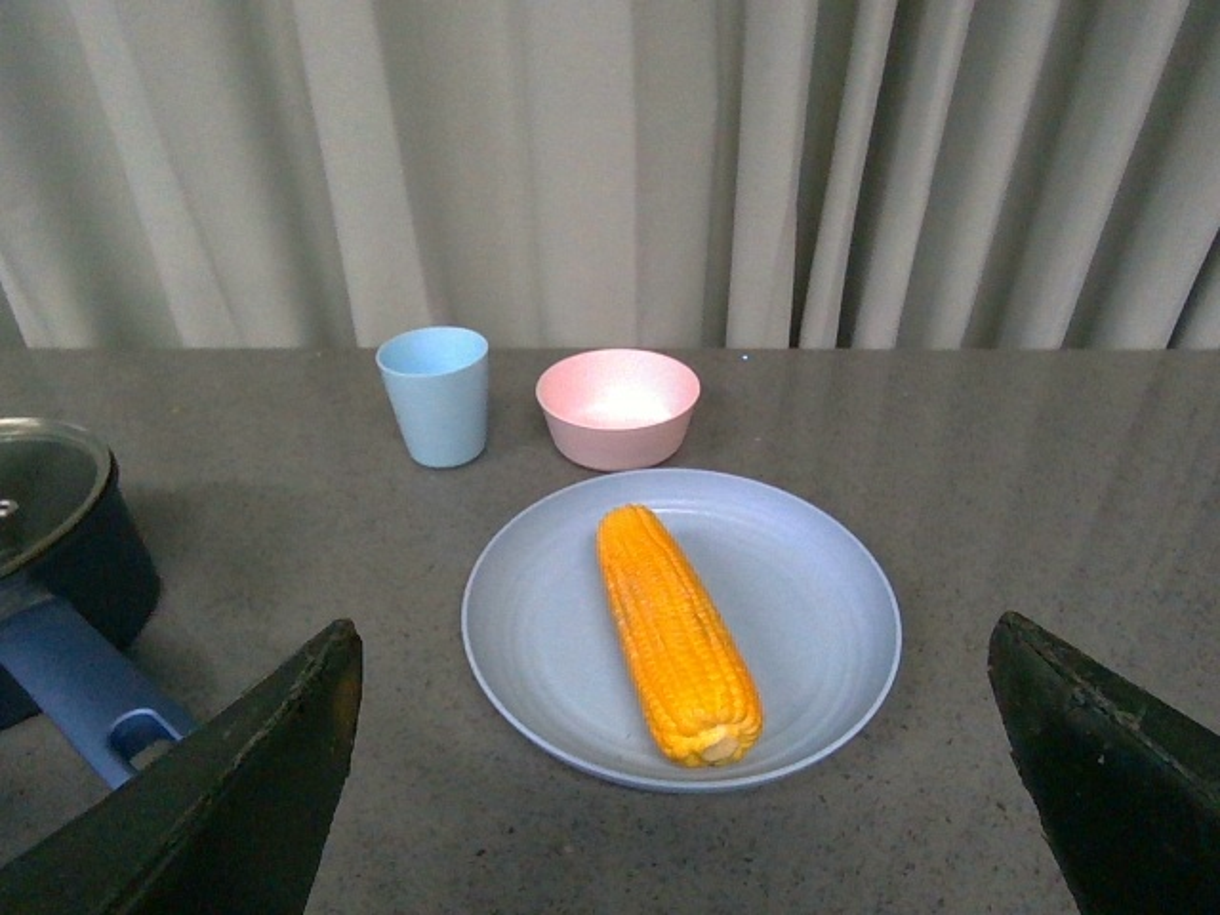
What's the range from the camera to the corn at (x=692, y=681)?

The depth is 336 mm.

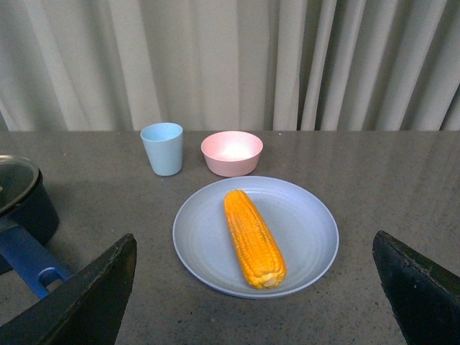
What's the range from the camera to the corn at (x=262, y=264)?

The depth is 327 mm.

